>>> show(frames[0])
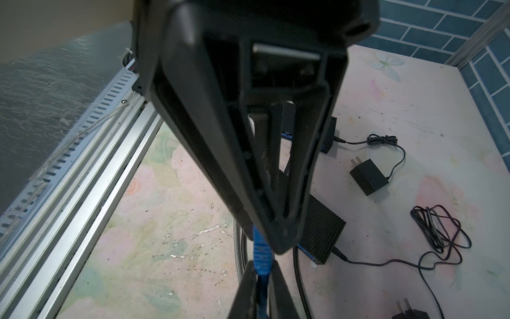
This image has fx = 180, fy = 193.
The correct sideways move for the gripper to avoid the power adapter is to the left.
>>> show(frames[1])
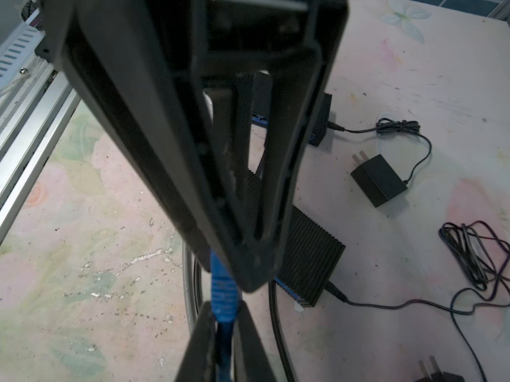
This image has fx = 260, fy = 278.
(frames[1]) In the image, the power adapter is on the right.
